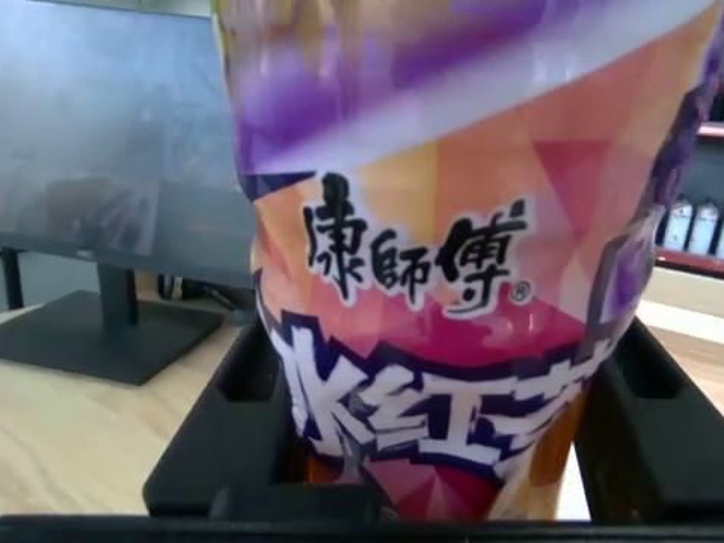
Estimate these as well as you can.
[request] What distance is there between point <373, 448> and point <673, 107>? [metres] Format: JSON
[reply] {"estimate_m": 0.060}
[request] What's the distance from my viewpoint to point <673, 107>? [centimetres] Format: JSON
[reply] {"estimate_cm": 5.3}
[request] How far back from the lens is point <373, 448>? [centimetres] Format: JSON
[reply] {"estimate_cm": 7.4}
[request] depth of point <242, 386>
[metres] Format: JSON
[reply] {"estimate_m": 0.088}
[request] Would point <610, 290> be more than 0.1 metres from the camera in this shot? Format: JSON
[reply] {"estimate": false}
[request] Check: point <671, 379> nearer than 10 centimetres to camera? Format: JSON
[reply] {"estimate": true}
